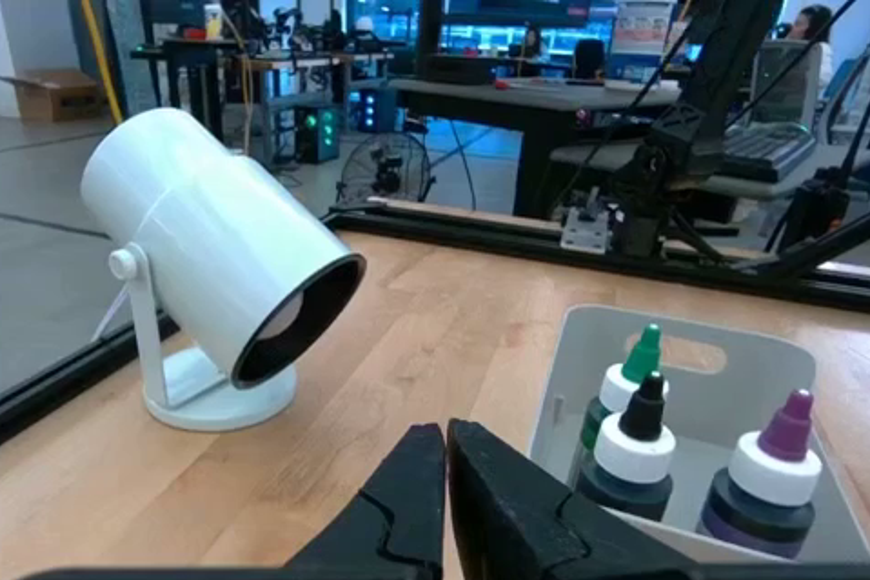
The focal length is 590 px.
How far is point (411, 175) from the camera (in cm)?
350.0
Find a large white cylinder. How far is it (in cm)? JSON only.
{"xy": [257, 273], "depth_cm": 31.8}
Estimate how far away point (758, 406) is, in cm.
36.3
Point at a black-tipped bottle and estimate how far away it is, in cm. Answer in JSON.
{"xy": [623, 480], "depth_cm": 22.7}
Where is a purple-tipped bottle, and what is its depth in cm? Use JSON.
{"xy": [756, 510], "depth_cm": 21.9}
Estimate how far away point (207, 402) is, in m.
0.390
